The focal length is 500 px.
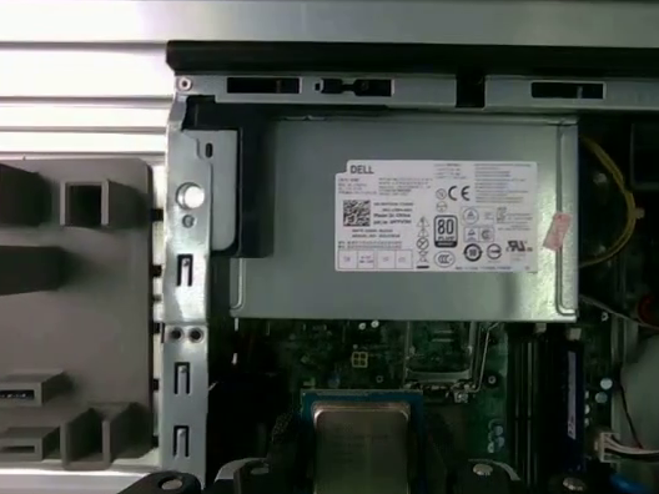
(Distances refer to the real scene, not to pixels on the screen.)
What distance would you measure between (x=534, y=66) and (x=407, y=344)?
0.665 feet

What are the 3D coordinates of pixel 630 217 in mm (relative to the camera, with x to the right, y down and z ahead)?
(161, -16, 259)

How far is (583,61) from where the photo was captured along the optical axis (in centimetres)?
17.5

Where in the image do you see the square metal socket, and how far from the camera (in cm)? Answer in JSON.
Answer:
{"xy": [444, 362], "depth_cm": 33.0}

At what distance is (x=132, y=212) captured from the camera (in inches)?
13.28

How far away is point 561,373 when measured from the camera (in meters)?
0.322

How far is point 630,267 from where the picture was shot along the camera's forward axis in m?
0.332

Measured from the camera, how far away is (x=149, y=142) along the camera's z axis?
0.349 m

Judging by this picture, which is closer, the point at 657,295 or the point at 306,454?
the point at 306,454

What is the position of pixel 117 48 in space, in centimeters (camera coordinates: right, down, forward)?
(-15.2, -14.3, 35.1)

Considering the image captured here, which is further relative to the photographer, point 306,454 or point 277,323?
point 277,323

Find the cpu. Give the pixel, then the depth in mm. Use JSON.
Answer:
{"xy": [361, 450], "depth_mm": 146}

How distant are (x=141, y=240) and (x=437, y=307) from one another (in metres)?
0.232

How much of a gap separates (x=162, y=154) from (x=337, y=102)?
209 millimetres

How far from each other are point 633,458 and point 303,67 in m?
0.292

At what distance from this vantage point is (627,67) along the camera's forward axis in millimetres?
176

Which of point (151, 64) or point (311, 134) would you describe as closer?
point (311, 134)

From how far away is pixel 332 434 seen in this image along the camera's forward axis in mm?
146

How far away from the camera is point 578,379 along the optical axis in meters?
0.301

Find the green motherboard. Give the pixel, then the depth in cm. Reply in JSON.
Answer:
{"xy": [346, 364], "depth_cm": 32.9}
